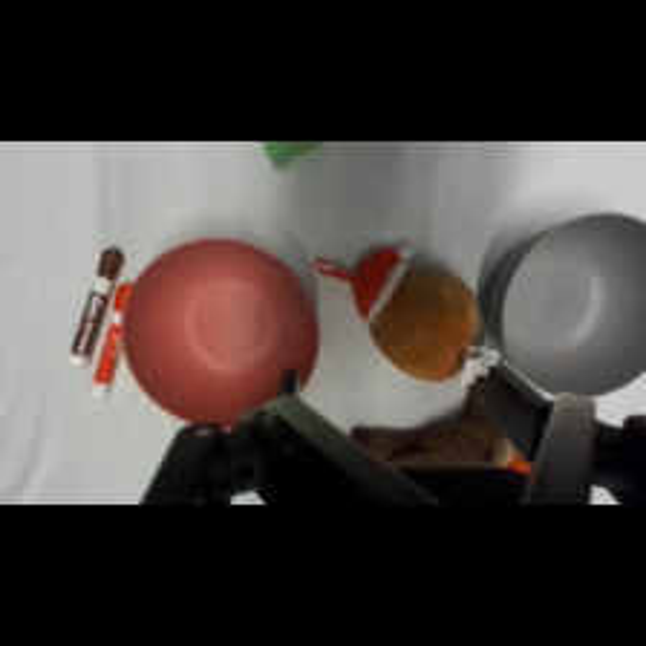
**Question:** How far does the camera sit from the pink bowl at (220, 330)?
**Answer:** 14.5 in.

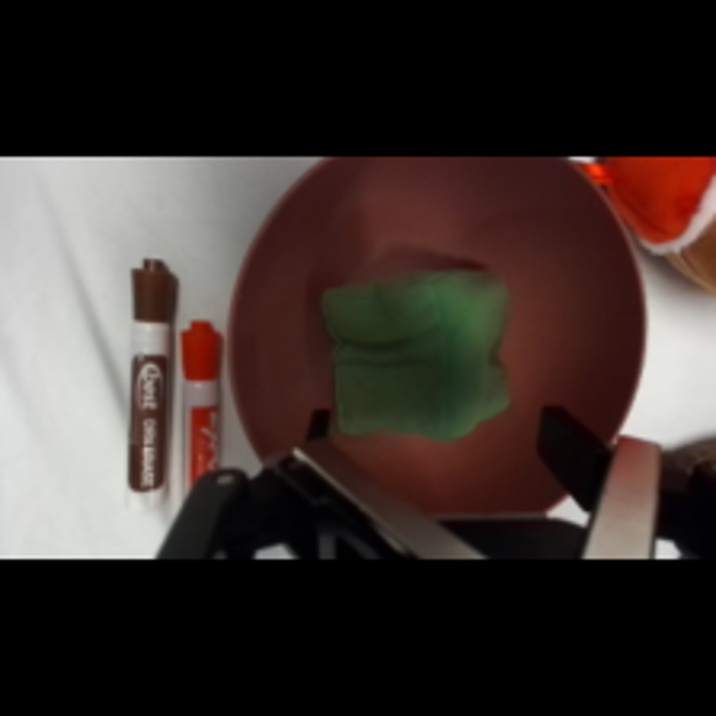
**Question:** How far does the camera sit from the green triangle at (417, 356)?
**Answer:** 6.8 in.

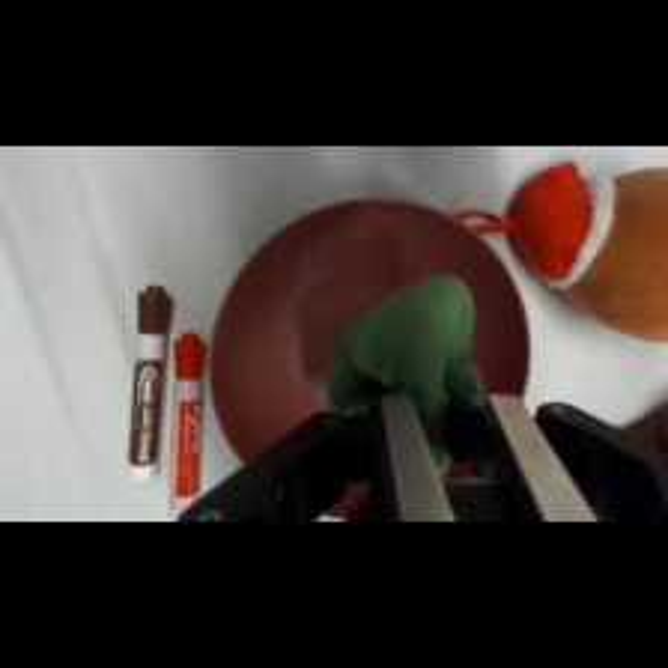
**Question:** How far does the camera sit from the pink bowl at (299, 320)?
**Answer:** 9.4 in.

